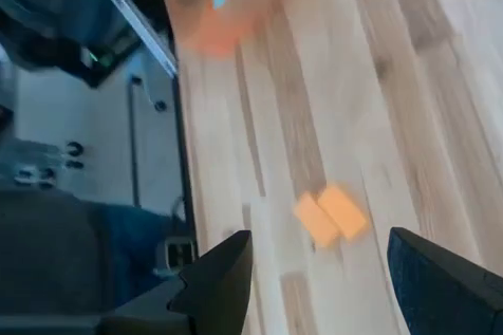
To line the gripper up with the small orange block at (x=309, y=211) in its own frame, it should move 1.2 cm to the right and 10.7 cm down.
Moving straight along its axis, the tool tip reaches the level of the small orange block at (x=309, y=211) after 25.7 cm.
